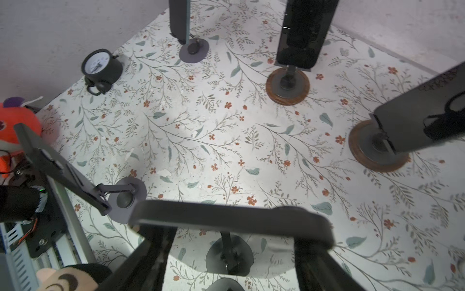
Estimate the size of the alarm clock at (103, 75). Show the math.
Physical size ≈ 10.9 cm
Endpoints: (96, 50), (108, 90)
Size in the image = √((108 - 96)² + (90 - 50)²) = 42 px
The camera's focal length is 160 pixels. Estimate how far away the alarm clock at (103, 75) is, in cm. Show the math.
Distance = focal length · physical size / size in the image = 160 · 10.9 / 42 = 41.5 cm
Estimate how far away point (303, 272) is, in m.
0.080
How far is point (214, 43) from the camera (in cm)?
44.2
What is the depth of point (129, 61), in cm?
46.5
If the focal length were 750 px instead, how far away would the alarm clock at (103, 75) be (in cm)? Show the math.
Distance = focal length · physical size / size in the image = 750 · 10.9 / 42 = 194.6 cm
